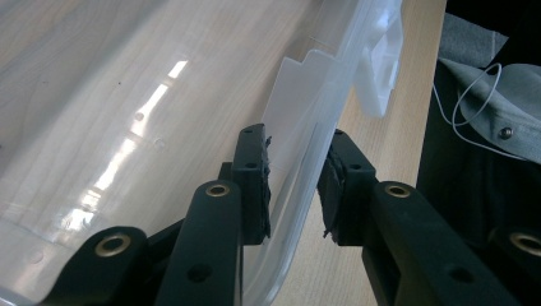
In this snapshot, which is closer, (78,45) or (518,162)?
(78,45)

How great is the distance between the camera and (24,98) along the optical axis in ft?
0.549

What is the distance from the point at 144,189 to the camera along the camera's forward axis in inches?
6.30

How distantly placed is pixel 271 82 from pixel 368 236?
5.99 inches

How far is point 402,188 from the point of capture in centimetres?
7.5

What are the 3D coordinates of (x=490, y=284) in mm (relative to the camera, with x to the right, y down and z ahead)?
(37, 22, 46)

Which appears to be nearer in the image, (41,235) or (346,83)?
(346,83)

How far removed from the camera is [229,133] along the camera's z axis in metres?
0.184

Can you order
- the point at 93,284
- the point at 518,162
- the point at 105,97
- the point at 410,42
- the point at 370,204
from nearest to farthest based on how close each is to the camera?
the point at 93,284 → the point at 370,204 → the point at 105,97 → the point at 518,162 → the point at 410,42

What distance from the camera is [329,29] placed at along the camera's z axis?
243 mm

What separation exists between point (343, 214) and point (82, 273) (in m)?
0.064

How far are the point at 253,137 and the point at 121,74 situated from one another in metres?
0.138

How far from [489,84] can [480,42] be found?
1362 mm

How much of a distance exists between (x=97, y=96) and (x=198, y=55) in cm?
7.4

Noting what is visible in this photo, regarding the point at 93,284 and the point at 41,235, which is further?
the point at 41,235

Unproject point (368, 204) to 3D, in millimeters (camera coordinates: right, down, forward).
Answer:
(28, 15, 78)

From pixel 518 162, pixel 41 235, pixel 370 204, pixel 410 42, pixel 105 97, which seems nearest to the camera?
pixel 370 204

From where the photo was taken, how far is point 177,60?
19.9 cm

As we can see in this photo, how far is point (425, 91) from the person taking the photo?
0.236 meters

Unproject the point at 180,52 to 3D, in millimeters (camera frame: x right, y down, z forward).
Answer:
(-65, -73, 202)

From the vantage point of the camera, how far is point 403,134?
0.213 metres

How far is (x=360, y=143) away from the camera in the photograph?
0.202 metres

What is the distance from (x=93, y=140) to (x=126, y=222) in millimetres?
55
